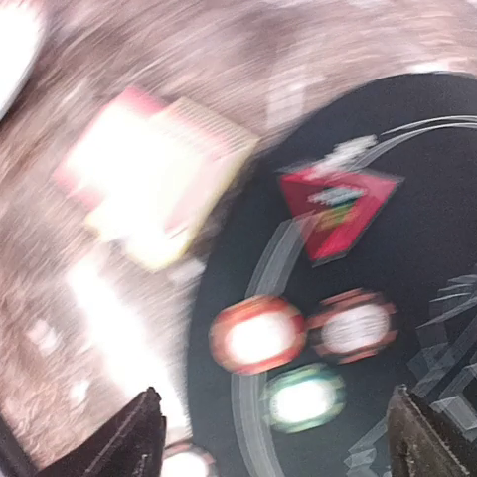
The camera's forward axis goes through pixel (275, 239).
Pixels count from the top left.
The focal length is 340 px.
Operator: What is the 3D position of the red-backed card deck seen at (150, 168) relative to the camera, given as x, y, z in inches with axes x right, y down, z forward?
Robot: (-3.0, -1.7, 7.7)
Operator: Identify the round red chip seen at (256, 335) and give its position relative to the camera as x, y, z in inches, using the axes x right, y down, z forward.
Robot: (-0.4, 2.2, 7.6)
